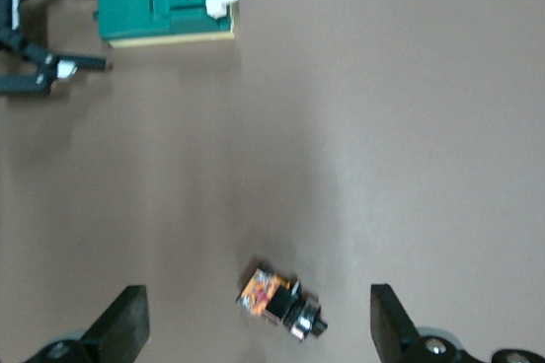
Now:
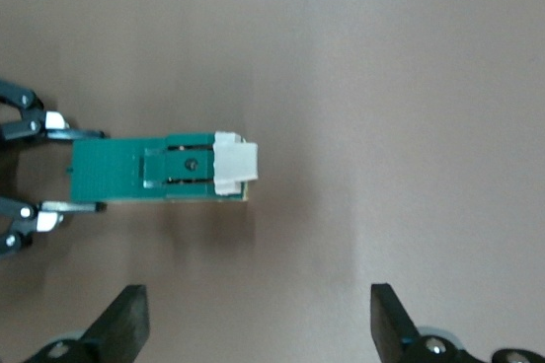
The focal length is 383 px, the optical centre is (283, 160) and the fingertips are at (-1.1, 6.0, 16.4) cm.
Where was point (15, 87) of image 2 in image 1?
out of view
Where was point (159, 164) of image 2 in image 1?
[164, 1]
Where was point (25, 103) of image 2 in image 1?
out of view
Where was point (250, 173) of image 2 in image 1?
out of view
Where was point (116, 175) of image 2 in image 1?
[132, 12]
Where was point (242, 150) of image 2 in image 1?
out of view
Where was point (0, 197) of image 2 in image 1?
[31, 43]
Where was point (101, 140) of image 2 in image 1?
out of view
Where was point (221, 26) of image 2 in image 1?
out of view
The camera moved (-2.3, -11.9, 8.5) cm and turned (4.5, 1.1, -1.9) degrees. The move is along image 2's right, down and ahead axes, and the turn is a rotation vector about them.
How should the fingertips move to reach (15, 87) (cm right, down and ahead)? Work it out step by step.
In image 1: out of view, so can't triangulate
Depth: about 26.0 cm
Right of the camera: about -18.4 cm
Down from the camera: about -5.0 cm
From the fingertips = (right, down, depth) - fingertips = (-18.4, -5.0, 26.0) - (-1.1, 6.0, 16.4) = (-17.3, -11.0, 9.6) cm
Is that point where the fingertips would close? no
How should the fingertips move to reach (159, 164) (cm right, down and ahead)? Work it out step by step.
In image 1: (164, 1)
Lens distortion: small
Without the rotation = (164, 1) rotated by (-4.5, -1.1, 1.9) degrees = (164, 31)
Shift in y = 31 - 164 = -133 px
Pixels from centre = 31 - 160 = -129 px
Depth = (focal length * move down - pixels from centre * move ahead) / shift = (383 * (-11.9) - (-129) * 8.5) / (-133) = (-4557.7 - (-1096.5)) / (-133) = -3461.2 / (-133) = 26.0 cm
Right of the camera = (x - centre x) * depth / focal length = (159 - 283) * 26.0 / 383 = -8.4 cm
Down from the camera = (y - centre y) * depth / focal length = (164 - 160) * 26.0 / 383 = 0.3 cm
From the fingertips = (right, down, depth) - fingertips = (-8.4, 0.3, 26.0) - (-1.1, 6.0, 16.4) = (-7.3, -5.7, 9.6) cm
Is that point where the fingertips would close? no
